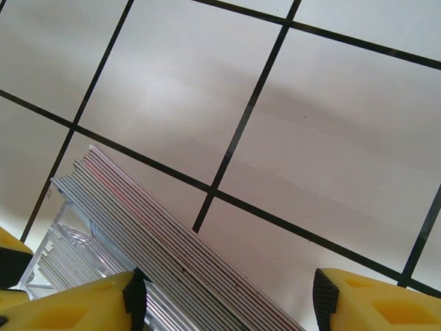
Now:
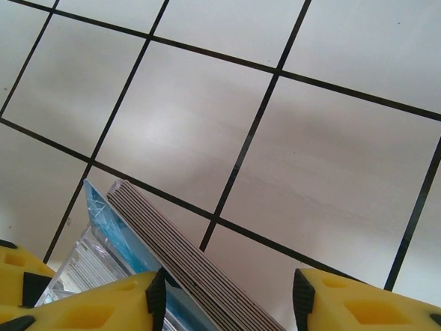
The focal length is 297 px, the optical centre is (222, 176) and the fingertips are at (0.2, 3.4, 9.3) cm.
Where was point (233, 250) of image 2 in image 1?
[232, 226]
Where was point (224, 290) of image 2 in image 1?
[221, 277]
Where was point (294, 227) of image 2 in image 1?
[300, 203]
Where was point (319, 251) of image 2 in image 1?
[329, 229]
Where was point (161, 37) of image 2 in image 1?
out of view
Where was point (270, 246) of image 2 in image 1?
[275, 223]
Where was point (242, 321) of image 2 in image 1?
[243, 314]
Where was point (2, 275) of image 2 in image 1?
out of view
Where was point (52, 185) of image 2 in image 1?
[29, 153]
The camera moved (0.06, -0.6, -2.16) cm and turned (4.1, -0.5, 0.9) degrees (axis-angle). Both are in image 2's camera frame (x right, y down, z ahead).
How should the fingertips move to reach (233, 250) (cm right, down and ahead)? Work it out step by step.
In image 1: (232, 226)
Lens distortion: small
Without the rotation = (232, 226) rotated by (-4.1, 0.5, -0.9) degrees = (236, 248)
Disparity in x = 236 - 233 = 3 px, too small to triangulate
Estimated depth ≈ 17.4 cm
Right of the camera = (x - centre x) × depth / focal length = (233 - 222) × 17.4 / 297 = 0.6 cm
Down from the camera = (y - centre y) × depth / focal length = (250 - 176) × 17.4 / 297 = 4.3 cm
Offset = (right, down, depth) - fingertips = (0.6, 4.3, 17.4) - (0.2, 3.4, 9.3) = (0.4, 0.9, 8.1) cm
Would closing now pinch that exact spot? no
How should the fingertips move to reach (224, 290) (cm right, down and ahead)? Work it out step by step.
In image 1: (221, 277)
Lens distortion: small
Without the rotation = (221, 277) rotated by (-4.1, 0.5, -0.9) degrees = (225, 301)
Disparity in y = 301 - 290 = 11 px
Pixels from centre = 301 - 176 = 125 px
Depth = (focal length × move down - pixels from centre × move ahead) / disparity = (297 × (-0.6) - 125 × (-2.16)) / 11 = (-178.2 - (-270)) / 11 = 91.8 / 11 = 8.3 cm
Right of the camera = (x - centre x) × depth / focal length = (224 - 222) × 8.3 / 297 = 0.1 cm
Down from the camera = (y - centre y) × depth / focal length = (290 - 176) × 8.3 / 297 = 3.2 cm
Offset = (right, down, depth) - fingertips = (0.1, 3.2, 8.3) - (0.2, 3.4, 9.3) = (-0.1, -0.2, -1.0) cm
Would closing now pinch that exact spot? yes
